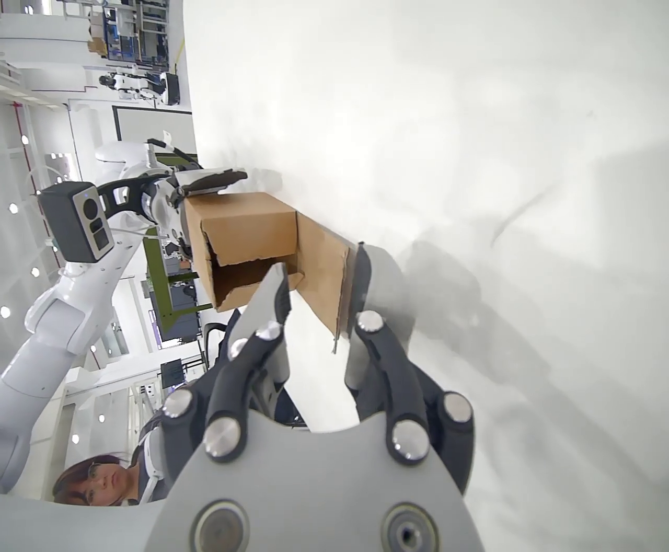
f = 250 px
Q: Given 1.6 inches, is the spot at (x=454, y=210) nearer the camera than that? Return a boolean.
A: False
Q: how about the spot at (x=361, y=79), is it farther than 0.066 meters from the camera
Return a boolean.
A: True
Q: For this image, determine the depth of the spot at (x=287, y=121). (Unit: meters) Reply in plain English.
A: Seen from the camera, the spot at (x=287, y=121) lies at a depth of 0.198 meters.
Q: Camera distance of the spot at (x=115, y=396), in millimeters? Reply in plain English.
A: The range from the camera to the spot at (x=115, y=396) is 4845 millimeters.
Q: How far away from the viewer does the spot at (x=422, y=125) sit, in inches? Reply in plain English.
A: The spot at (x=422, y=125) is at a depth of 4.0 inches.
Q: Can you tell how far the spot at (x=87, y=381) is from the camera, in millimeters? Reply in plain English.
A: Seen from the camera, the spot at (x=87, y=381) lies at a depth of 4560 millimeters.
